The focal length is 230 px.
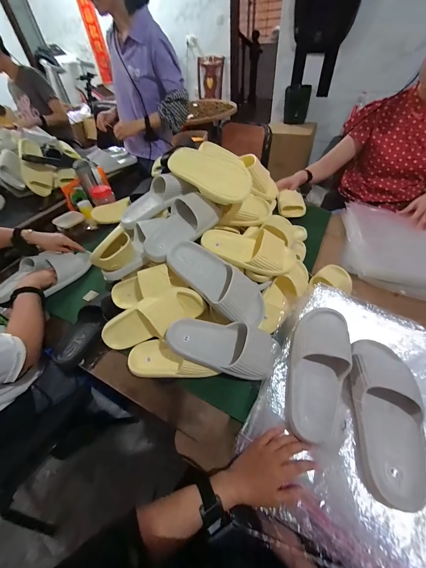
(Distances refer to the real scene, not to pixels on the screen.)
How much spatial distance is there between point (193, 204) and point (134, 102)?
829 millimetres

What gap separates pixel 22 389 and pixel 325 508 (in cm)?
75.4

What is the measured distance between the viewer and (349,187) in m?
1.030

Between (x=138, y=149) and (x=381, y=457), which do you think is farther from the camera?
(x=138, y=149)

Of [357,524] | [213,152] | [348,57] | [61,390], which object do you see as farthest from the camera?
[348,57]

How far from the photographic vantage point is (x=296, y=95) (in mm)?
1812

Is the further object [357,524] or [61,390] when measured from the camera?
[61,390]

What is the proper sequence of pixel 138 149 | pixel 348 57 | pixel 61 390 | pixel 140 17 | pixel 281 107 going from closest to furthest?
pixel 61 390, pixel 140 17, pixel 138 149, pixel 348 57, pixel 281 107

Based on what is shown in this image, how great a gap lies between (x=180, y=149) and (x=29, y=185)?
2.457ft

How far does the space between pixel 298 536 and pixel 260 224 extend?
0.635 meters

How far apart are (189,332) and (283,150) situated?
182.4cm

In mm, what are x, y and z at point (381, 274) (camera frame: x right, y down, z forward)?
(562, -32, 761)

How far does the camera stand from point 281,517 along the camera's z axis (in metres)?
0.388

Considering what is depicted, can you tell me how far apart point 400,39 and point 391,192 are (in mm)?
1256

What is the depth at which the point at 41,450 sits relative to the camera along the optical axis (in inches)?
25.54

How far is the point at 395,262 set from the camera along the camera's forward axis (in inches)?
28.54

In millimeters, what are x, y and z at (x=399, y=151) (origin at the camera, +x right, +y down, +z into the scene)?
(711, -505, 869)

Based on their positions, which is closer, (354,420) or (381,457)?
(381,457)

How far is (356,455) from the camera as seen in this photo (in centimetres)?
38.4

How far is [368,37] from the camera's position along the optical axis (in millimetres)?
1455

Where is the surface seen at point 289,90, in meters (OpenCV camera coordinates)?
(0.605, -1.524, 1.789)

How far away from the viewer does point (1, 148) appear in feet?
3.163

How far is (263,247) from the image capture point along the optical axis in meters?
0.545
